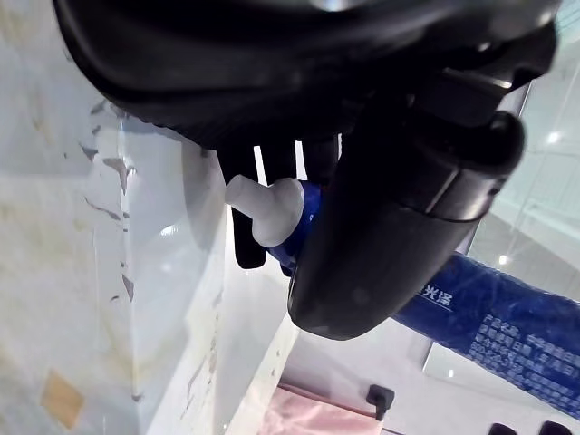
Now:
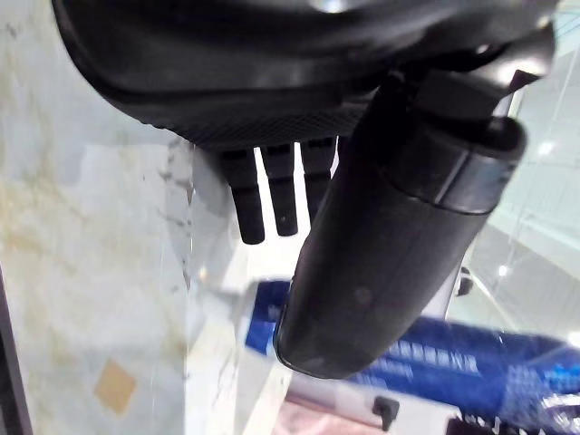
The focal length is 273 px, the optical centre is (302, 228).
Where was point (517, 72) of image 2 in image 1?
on the gripper
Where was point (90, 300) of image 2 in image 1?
[17, 294]
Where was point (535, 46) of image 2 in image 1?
on the gripper
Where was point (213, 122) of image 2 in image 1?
on the gripper
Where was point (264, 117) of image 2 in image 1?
on the gripper
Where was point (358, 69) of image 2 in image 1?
on the gripper
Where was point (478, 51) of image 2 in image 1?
on the gripper
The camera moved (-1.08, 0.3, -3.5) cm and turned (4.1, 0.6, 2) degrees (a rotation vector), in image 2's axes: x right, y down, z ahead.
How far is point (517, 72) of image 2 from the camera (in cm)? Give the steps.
Same point in image 1: it moves with the camera, so can't triangulate
Depth by eye ≈ 4.4 cm
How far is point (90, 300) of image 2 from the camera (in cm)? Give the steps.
Same point in image 1: (17, 294)
Lens distortion: small
Corrected for the turn = (17, 294) rotated by (-4.1, -0.6, -2) degrees = (8, 326)
Parallax in x = 8 - 90 = -82 px
Pixels from centre = 8 - 302 = -294 px
Depth = (focal length * move right - pixels from centre * move ahead) / parallax = (273 * (-1.08) - (-294) * (-3.5)) / (-82) = (-294.84 - 1029) / (-82) = -1323.84 / (-82) = 16.1 cm
